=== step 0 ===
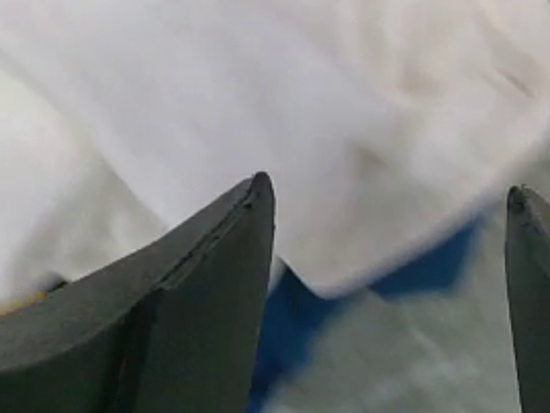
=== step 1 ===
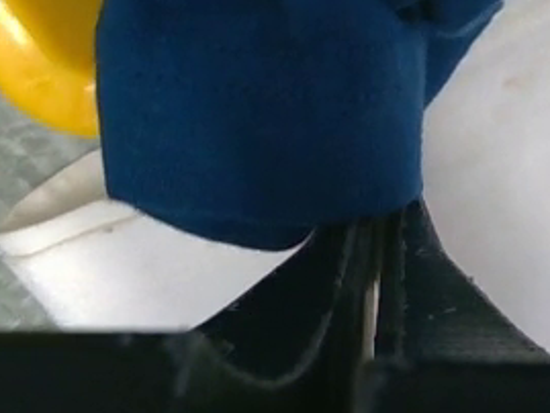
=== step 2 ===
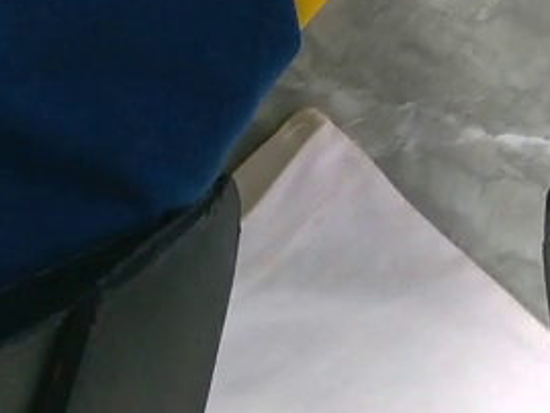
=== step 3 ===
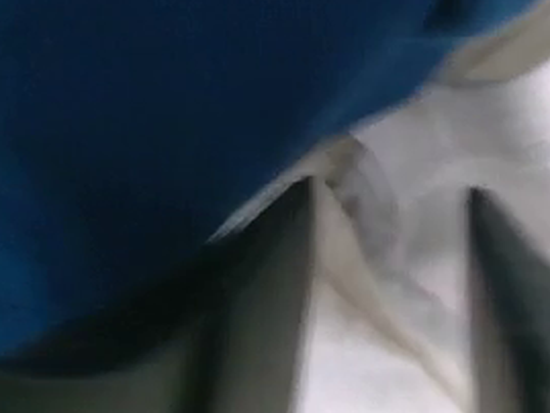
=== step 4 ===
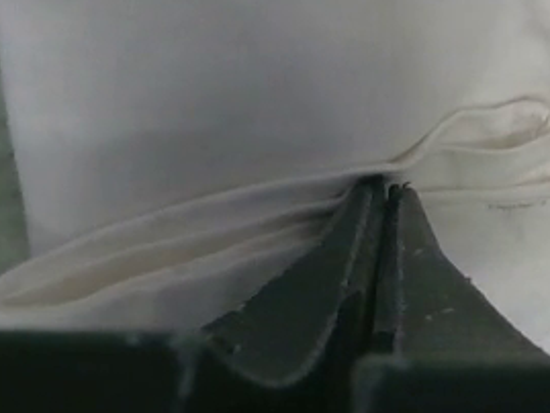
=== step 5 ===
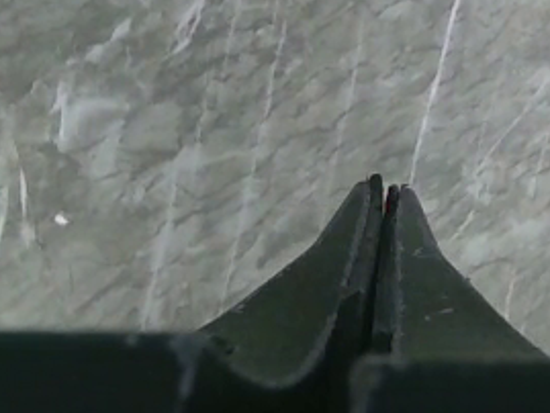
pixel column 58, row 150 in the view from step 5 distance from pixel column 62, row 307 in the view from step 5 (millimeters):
56
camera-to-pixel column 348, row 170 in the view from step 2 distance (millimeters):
199
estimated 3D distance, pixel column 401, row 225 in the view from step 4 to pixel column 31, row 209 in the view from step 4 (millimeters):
56
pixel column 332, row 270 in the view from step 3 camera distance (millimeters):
178
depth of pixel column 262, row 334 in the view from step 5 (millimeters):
83
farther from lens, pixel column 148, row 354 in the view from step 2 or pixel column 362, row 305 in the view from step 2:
pixel column 362, row 305 in the view from step 2
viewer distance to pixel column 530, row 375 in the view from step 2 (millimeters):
238
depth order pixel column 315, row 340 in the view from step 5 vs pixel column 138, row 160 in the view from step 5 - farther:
pixel column 138, row 160 in the view from step 5
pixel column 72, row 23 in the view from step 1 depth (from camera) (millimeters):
132
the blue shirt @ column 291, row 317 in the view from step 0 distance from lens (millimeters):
247
